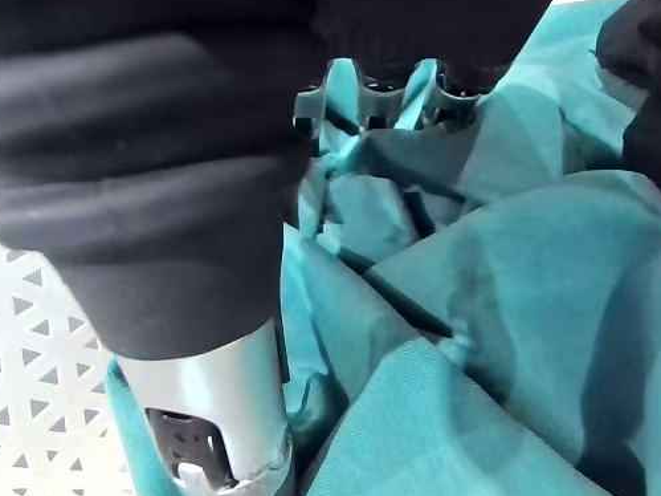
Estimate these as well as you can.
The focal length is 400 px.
**Question:** Can you tell if the surface at (551,157) is closer to the camera than the teal cloth seen at (514,364)?
**Answer:** No.

**Question:** Report the depth value at the surface at (494,236).
**Answer:** 4.0 inches.

**Question:** What's the depth of the surface at (150,101) in this frame?
**Answer:** 1.8 inches.

**Question:** Along the viewing direction, how far away is the surface at (212,435)?
**Answer:** 2.7 inches.

**Question:** Of the surface at (404,377) and the surface at (484,101), which has the smaller depth?
**Answer:** The surface at (404,377).

